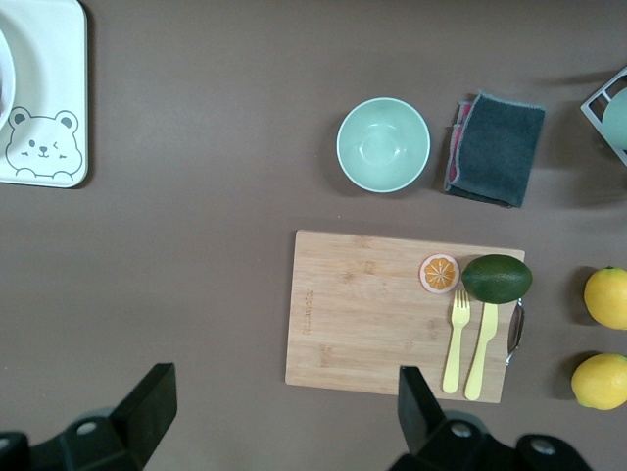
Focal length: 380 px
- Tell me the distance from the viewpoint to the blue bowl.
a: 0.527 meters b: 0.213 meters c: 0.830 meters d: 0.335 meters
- a: 0.527 meters
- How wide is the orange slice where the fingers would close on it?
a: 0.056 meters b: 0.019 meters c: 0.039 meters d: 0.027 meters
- a: 0.056 meters
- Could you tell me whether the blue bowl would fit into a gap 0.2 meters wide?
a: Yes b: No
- a: Yes
